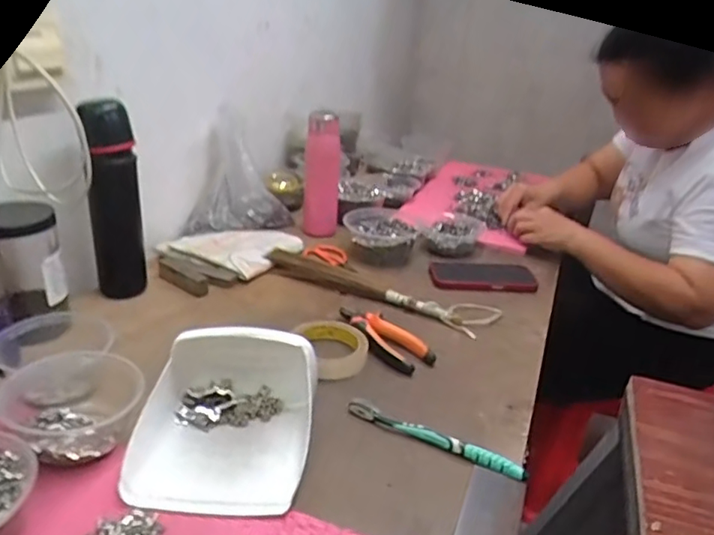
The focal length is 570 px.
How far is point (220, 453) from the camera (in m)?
0.480
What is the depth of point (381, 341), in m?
0.708
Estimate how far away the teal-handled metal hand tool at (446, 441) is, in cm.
56.4
